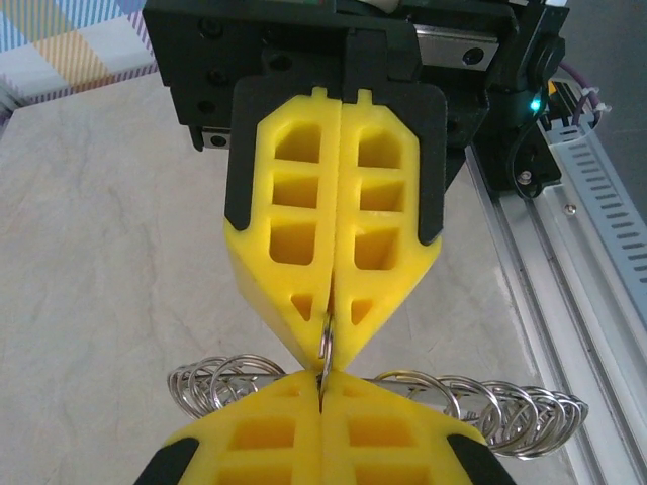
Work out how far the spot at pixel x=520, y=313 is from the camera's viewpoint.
34.2 cm
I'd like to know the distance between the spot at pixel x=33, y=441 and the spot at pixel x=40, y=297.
16.7 cm
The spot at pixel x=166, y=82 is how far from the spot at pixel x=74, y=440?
40.3 cm
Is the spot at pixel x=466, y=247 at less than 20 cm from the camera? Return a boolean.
false
